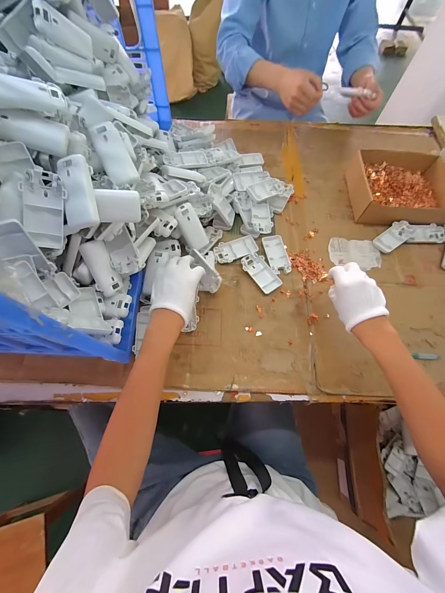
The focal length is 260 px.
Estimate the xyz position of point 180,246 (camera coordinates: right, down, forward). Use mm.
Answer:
(-90, -105, 549)

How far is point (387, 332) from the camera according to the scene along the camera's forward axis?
16.16 inches

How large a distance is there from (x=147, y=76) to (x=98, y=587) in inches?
32.56

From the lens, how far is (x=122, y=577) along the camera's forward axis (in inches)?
9.31

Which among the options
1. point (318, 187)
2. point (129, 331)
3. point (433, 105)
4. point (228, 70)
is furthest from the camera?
point (433, 105)

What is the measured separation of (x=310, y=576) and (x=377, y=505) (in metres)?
0.467

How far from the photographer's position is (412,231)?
0.596m

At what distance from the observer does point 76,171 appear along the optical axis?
0.339m

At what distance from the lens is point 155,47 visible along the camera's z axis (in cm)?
56.1

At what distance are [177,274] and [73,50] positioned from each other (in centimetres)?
42.3

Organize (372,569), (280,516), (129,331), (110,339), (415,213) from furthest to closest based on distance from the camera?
(415,213), (129,331), (110,339), (280,516), (372,569)

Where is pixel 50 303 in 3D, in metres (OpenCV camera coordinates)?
(-0.246, 0.011, 0.363)

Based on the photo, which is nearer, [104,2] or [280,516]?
[280,516]

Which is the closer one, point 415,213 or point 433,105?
point 415,213

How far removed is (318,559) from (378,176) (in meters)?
0.748

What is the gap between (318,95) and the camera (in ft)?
2.122

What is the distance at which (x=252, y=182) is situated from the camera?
62.0 centimetres

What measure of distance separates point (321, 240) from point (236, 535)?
21.73 inches

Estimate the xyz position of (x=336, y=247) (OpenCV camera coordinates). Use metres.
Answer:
(0.260, -0.111, 0.600)

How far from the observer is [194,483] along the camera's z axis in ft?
1.519

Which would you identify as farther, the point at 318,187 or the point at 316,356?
the point at 318,187

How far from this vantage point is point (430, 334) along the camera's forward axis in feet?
1.743

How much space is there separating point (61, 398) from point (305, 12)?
3.775 ft
